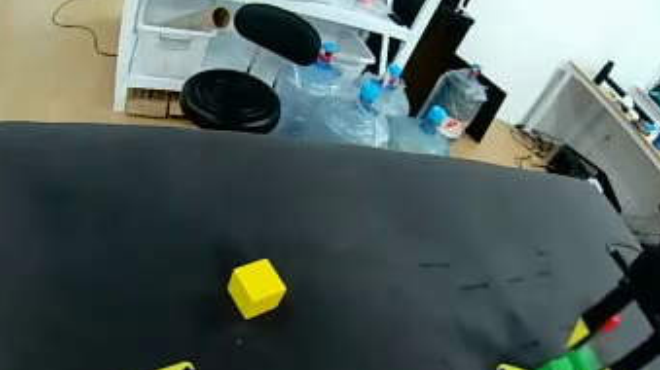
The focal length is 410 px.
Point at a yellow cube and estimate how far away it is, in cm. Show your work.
Pixel: (257, 289)
Opposite edges: (232, 299), (278, 276)
Size in the image = √((278 − 232)² + (299 − 276)²) = 51 px
Real size ≈ 3.9 cm
Depth = focal length × real size / size in the image = 410 × 3.9 / 51 = 31.4 cm
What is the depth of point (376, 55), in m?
1.831
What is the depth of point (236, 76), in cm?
121.8
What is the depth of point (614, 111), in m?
2.058
